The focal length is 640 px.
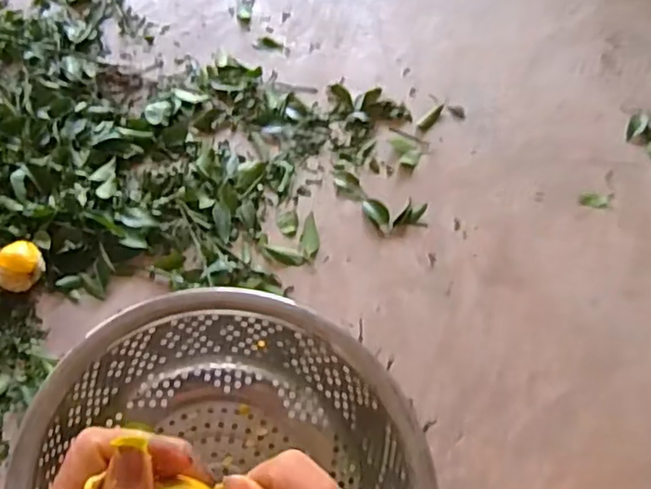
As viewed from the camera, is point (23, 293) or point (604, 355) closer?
point (23, 293)

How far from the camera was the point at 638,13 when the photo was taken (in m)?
1.24

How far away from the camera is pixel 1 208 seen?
2.840 feet

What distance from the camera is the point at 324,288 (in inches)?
35.41

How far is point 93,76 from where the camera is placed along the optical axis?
3.288 ft

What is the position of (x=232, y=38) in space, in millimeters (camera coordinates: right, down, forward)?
(-168, -352, 1112)

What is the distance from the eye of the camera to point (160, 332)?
2.369ft

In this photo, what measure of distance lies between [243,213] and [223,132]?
15.5 cm

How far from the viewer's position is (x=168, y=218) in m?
0.91

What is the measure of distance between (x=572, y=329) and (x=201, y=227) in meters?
0.51

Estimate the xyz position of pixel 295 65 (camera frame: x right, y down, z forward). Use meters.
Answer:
(-0.060, -0.296, 1.097)

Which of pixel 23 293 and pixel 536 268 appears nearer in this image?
pixel 23 293

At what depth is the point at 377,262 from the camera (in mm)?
931

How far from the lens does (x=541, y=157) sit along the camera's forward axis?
3.484 feet

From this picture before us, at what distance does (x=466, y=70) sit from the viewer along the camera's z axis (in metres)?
1.14

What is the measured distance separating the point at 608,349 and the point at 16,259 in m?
0.78

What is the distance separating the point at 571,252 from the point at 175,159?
1.902 ft

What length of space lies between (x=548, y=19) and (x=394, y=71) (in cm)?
29.6

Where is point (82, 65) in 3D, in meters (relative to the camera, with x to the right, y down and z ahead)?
(-0.399, -0.294, 1.010)

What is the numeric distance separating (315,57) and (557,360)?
23.59 inches
